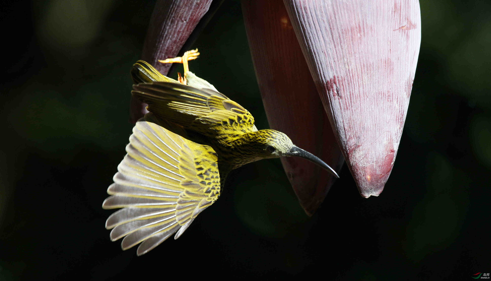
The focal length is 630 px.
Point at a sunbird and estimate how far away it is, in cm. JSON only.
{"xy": [182, 155], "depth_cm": 46.2}
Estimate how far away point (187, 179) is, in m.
0.47
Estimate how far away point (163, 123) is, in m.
0.45
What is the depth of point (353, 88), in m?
0.39
